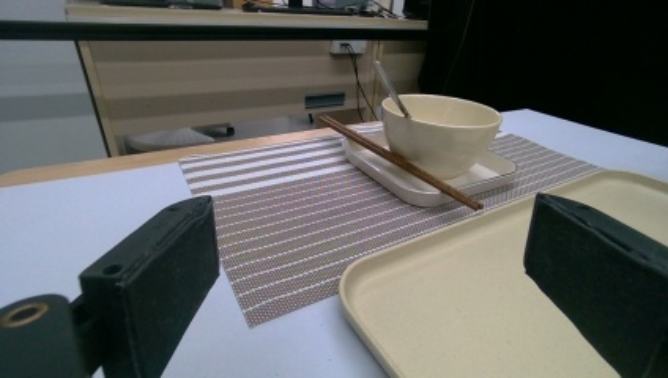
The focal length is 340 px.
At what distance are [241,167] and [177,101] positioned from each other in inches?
42.82

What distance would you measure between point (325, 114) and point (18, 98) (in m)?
1.099

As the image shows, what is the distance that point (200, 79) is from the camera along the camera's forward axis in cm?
128.5

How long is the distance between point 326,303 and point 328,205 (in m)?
0.114

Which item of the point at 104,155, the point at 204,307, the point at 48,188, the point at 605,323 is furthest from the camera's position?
the point at 104,155

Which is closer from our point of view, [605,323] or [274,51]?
[605,323]

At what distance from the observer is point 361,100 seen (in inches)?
66.97

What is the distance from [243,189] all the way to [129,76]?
1115 millimetres

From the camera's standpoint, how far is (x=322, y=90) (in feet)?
5.135

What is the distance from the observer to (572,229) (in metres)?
0.077

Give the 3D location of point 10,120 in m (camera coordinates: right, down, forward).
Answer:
(-0.982, -0.207, 1.028)

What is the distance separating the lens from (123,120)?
1225 millimetres

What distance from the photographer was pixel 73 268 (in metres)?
0.219

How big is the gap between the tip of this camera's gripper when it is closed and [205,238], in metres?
0.051

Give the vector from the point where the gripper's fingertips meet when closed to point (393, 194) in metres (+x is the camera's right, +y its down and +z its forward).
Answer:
(0.046, -0.002, 0.212)

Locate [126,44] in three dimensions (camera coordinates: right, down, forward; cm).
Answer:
(-68.3, -47.3, 111.4)

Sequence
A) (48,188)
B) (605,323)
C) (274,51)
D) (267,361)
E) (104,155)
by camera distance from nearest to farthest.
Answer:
1. (605,323)
2. (267,361)
3. (48,188)
4. (104,155)
5. (274,51)

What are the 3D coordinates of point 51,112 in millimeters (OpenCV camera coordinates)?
(-901, -242, 1076)

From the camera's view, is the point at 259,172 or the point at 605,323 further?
the point at 259,172

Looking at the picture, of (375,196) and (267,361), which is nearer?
(267,361)

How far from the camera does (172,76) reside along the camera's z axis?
4.040ft

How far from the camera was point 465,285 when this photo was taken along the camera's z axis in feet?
0.718

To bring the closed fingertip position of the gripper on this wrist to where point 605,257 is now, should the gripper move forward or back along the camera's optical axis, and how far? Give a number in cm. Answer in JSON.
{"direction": "back", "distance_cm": 4.4}

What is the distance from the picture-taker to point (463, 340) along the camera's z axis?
18.2cm

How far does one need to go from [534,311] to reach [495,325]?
3.1 centimetres

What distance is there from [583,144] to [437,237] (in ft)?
1.253

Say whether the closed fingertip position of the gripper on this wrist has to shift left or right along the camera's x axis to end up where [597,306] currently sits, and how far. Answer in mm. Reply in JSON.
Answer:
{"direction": "right", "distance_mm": 46}
